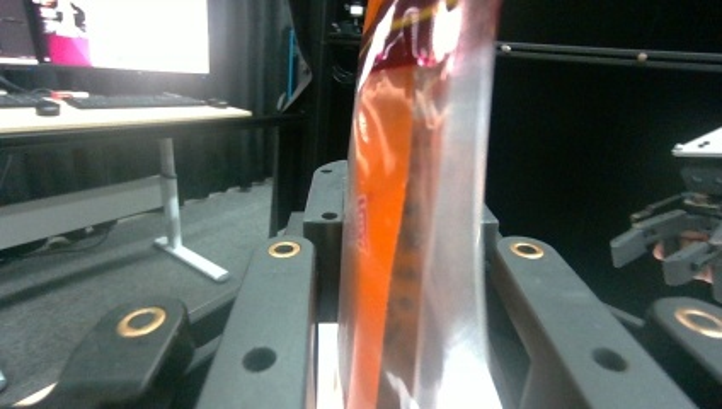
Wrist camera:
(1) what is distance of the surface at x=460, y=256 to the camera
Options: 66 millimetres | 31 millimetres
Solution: 66 millimetres
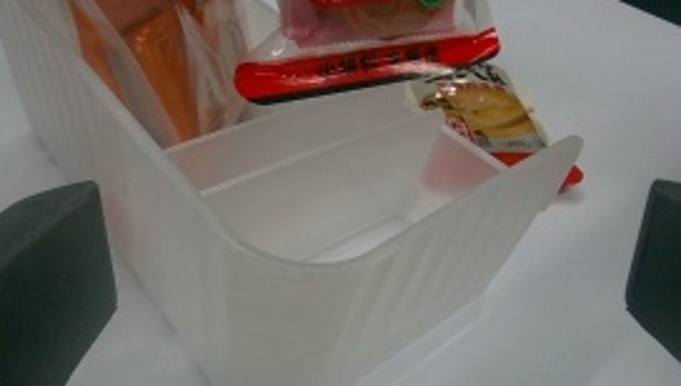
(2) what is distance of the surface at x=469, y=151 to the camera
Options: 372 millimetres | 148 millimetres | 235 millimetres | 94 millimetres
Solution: 235 millimetres
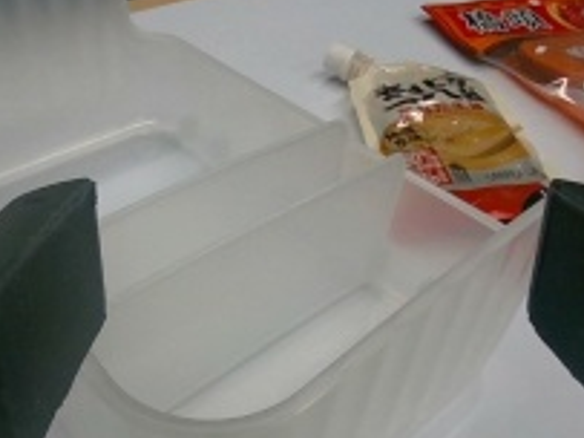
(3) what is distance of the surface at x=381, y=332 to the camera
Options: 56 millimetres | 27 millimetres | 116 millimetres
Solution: 116 millimetres
